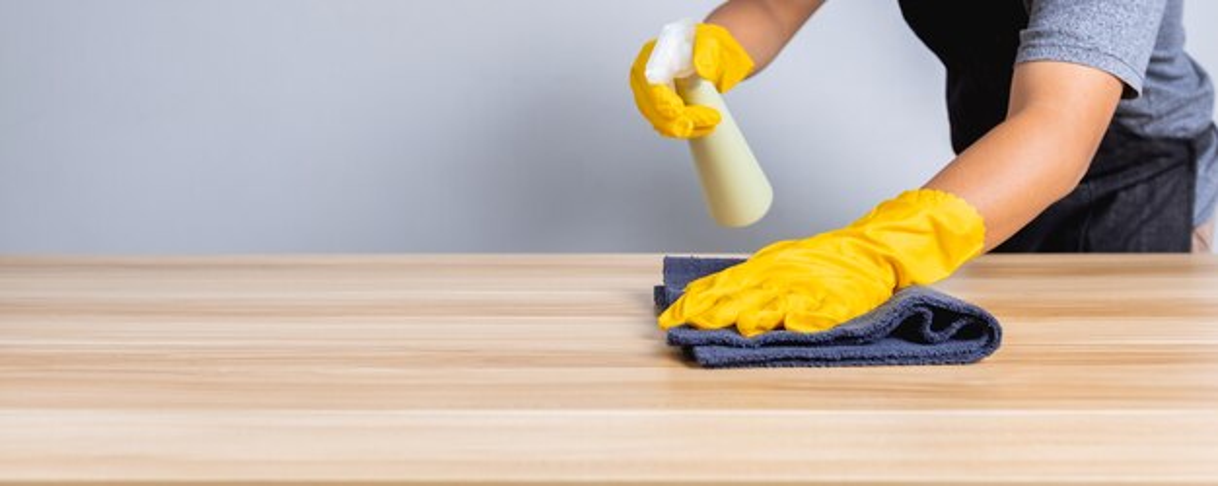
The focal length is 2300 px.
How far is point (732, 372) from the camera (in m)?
1.646
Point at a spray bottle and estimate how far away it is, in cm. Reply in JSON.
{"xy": [718, 146], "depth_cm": 225.4}
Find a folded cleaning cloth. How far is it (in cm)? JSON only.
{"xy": [843, 343], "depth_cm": 168.3}
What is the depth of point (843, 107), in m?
3.079
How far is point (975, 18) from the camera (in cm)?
248.0
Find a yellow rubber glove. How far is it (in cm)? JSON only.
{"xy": [835, 267], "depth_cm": 182.7}
